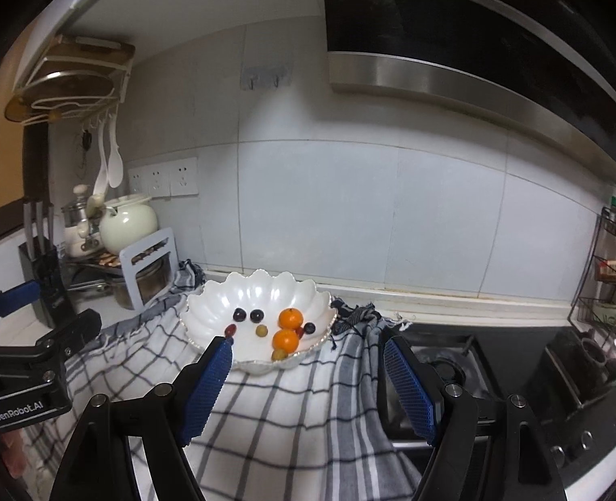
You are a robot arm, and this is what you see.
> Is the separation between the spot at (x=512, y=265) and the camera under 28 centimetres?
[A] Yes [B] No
[B]
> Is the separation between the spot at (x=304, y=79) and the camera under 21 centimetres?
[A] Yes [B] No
[B]
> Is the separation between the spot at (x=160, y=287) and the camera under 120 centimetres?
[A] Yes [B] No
[A]
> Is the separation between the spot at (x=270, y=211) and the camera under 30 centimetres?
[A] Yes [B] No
[B]
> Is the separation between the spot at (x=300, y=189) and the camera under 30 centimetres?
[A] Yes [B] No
[B]
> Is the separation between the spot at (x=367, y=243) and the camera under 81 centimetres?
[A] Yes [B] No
[A]
